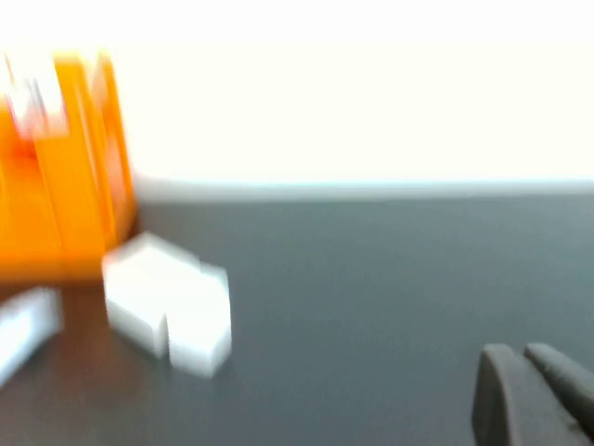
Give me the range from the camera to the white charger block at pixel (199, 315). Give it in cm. About 35.6cm.
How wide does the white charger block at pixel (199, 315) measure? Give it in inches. The white charger block at pixel (199, 315): about 1.6in.
